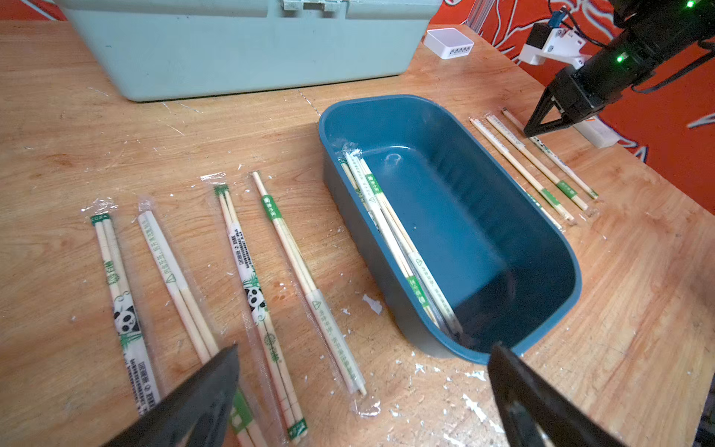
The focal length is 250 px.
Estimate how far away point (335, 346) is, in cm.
18.6
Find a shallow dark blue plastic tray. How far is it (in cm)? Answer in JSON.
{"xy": [500, 258], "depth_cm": 26.6}
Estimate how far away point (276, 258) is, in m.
0.217
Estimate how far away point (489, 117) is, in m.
0.428
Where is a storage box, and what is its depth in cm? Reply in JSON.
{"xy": [169, 48], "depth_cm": 24.2}
